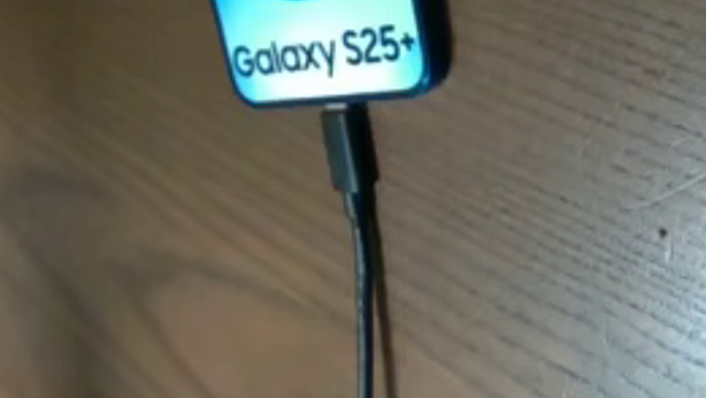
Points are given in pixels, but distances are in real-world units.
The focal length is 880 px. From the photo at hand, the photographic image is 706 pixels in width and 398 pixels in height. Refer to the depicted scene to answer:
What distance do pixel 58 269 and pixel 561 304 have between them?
0.24m

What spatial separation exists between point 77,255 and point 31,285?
49 mm

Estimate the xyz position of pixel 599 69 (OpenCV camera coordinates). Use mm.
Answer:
(54, -28, 187)

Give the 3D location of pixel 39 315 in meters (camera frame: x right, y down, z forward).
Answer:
(-0.133, 0.052, 0.415)

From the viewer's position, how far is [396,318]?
25.4 centimetres

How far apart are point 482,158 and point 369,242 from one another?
1.91 inches

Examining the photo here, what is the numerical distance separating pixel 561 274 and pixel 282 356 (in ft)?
0.39

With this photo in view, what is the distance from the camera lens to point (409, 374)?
0.26m

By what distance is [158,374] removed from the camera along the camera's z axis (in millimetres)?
358

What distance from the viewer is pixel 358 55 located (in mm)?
224

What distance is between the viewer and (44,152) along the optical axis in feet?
1.20

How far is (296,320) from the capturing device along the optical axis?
0.29 m

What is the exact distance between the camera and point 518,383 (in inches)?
8.98

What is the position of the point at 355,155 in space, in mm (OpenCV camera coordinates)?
(2, -11, 241)

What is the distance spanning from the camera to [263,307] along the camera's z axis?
297mm

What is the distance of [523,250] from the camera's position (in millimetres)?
215

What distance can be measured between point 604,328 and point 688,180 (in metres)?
0.04
